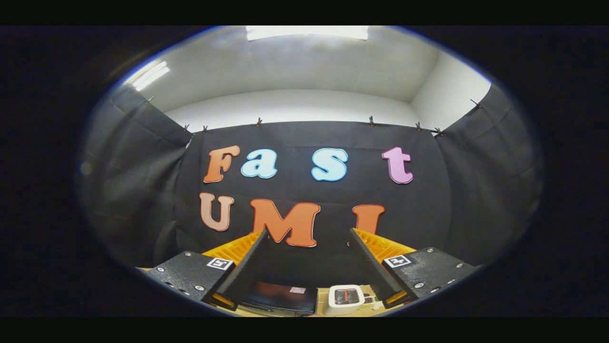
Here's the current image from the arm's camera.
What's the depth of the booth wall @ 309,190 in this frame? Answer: 87.0 cm
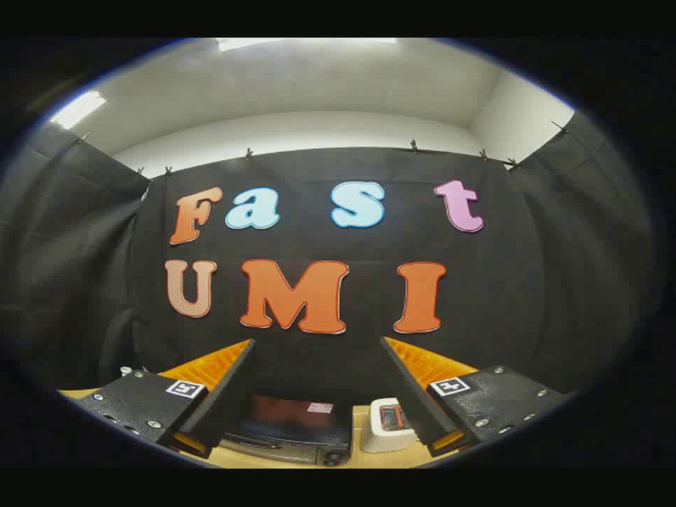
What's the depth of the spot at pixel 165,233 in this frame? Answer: 94.4 cm
